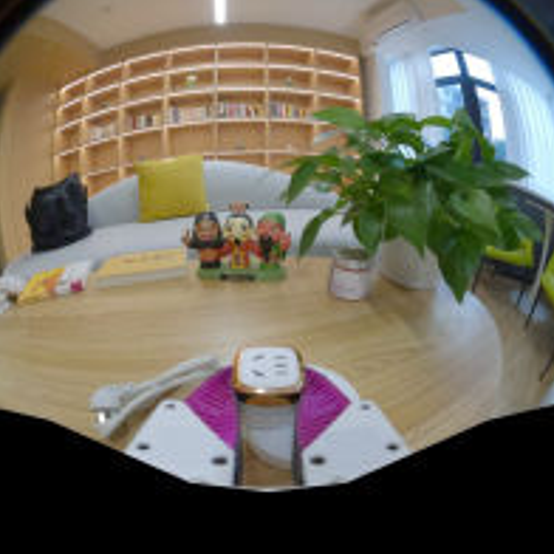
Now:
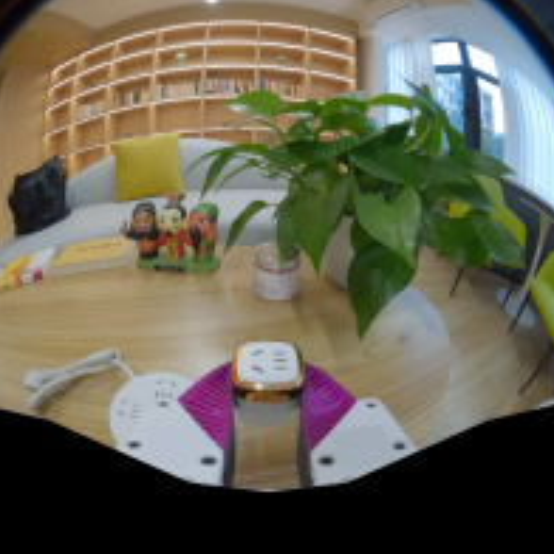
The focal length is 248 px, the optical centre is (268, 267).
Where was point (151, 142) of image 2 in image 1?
[174, 163]
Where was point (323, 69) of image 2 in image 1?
[329, 89]
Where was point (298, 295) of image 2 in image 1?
[369, 294]
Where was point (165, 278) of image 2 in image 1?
[234, 286]
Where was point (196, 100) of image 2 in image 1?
[209, 123]
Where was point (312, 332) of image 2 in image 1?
[392, 322]
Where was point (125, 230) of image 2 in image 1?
[187, 239]
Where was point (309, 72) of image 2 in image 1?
[317, 93]
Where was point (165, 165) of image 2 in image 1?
[191, 186]
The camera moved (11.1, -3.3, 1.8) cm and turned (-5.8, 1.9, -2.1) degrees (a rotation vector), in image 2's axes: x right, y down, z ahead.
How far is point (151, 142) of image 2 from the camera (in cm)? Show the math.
Same point in image 1: (174, 163)
Lens distortion: too large to triangulate
Depth ≈ 111.8 cm
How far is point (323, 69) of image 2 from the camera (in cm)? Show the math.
Same point in image 1: (329, 89)
Lens distortion: too large to triangulate
Depth ≈ 218.9 cm
